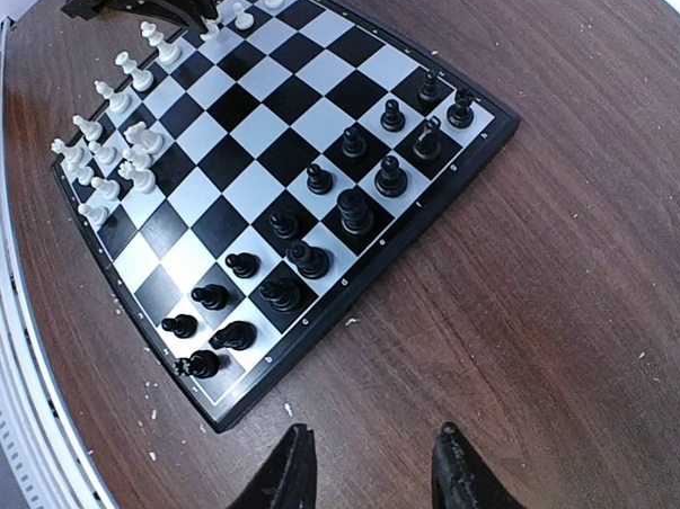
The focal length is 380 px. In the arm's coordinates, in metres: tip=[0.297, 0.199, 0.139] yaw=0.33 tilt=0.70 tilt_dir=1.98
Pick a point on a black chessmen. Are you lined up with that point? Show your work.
Black chessmen: at (391, 179)
Going straight down, the gripper lands at: (388, 389)
Error right in the picture ≈ 0.006 m
Error up in the picture ≈ 0.119 m
Picture right, in the arm's axes = (cos(yaw), sin(yaw)) = (cos(0.33), sin(0.33)) = (0.946, 0.324)
Picture up, in the arm's axes = (-sin(yaw), cos(yaw)) = (-0.324, 0.946)
Move = error right * picture right + error up * picture up = 0.006 * (0.946, 0.324) + 0.119 * (-0.324, 0.946) = (-0.033, 0.115) m
Target = tip + move = (0.297, 0.199) + (-0.033, 0.115) = (0.264, 0.314) m
Distance to move = sqrt((-0.033)^2 + 0.115^2) = 0.120 m
Lined up (within 0.02 m)? 0.120 >= 0.02, so no
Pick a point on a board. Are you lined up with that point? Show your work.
Board: at (254, 106)
Going straight down, the gripper lands at: (388, 389)
Error right in the picture ≈ -0.087 m
Error up in the picture ≈ 0.186 m
Picture right, in the arm's axes = (cos(yaw), sin(yaw)) = (cos(0.33), sin(0.33)) = (0.946, 0.324)
Picture up, in the arm's axes = (-sin(yaw), cos(yaw)) = (-0.324, 0.946)
Move = error right * picture right + error up * picture up = -0.087 * (0.946, 0.324) + 0.186 * (-0.324, 0.946) = (-0.143, 0.148) m
Target = tip + move = (0.297, 0.199) + (-0.143, 0.148) = (0.154, 0.347) m
Distance to move = sqrt((-0.143)^2 + 0.148^2) = 0.206 m
Lined up (within 0.02 m)? 0.206 >= 0.02, so no
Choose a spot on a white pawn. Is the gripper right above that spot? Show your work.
White pawn: at (141, 76)
Going straight down, the gripper lands at: (388, 389)
Error right in the picture ≈ -0.196 m
Error up in the picture ≈ 0.233 m
Picture right, in the arm's axes = (cos(yaw), sin(yaw)) = (cos(0.33), sin(0.33)) = (0.946, 0.324)
Picture up, in the arm's axes = (-sin(yaw), cos(yaw)) = (-0.324, 0.946)
Move = error right * picture right + error up * picture up = -0.196 * (0.946, 0.324) + 0.233 * (-0.324, 0.946) = (-0.261, 0.157) m
Target = tip + move = (0.297, 0.199) + (-0.261, 0.157) = (0.036, 0.356) m
Distance to move = sqrt((-0.261)^2 + 0.157^2) = 0.305 m
Lined up (within 0.02 m)? 0.305 >= 0.02, so no
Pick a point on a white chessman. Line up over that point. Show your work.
White chessman: at (169, 52)
Going straight down, the gripper lands at: (388, 389)
Error right in the picture ≈ -0.172 m
Error up in the picture ≈ 0.252 m
Picture right, in the arm's axes = (cos(yaw), sin(yaw)) = (cos(0.33), sin(0.33)) = (0.946, 0.324)
Picture up, in the arm's axes = (-sin(yaw), cos(yaw)) = (-0.324, 0.946)
Move = error right * picture right + error up * picture up = -0.172 * (0.946, 0.324) + 0.252 * (-0.324, 0.946) = (-0.244, 0.183) m
Target = tip + move = (0.297, 0.199) + (-0.244, 0.183) = (0.053, 0.382) m
Distance to move = sqrt((-0.244)^2 + 0.183^2) = 0.305 m
Lined up to begin with (within 0.02 m)? 0.305 >= 0.02, so no
